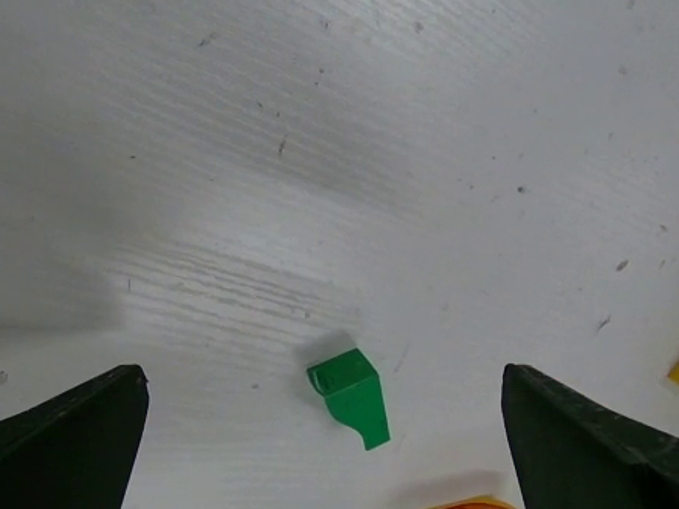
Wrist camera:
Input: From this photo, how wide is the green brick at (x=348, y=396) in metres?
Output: 0.019 m
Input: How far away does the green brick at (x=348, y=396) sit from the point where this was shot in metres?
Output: 0.190 m
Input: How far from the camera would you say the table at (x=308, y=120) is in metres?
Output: 0.156 m
